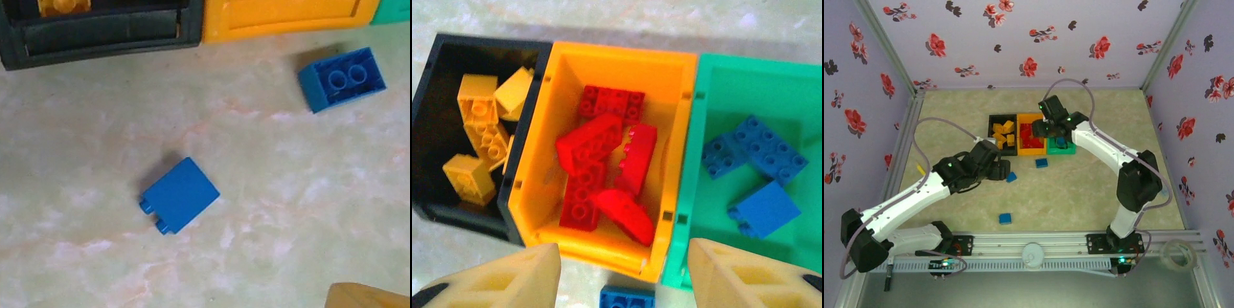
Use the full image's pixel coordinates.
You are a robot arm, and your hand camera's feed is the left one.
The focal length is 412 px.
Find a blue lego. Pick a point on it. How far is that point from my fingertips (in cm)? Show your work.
Where the fingertips would meet: at (160, 276), depth ~ 9.5 cm
Blue lego: at (179, 195), depth ~ 25.2 cm
Forward = object depth - fingertip depth = 25.2 - 9.5 = 15.7 cm
Right of the fingertips ~ 1.3 cm
Down from the fingertips ~ -0.1 cm
Distance = sqrt(forward**2 + right**2 + down**2) = sqrt(15.7**2 + 1.3**2 + (-0.1)**2) = 15.8 cm
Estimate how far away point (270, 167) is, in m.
0.280
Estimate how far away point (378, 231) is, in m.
0.284
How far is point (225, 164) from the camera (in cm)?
27.6
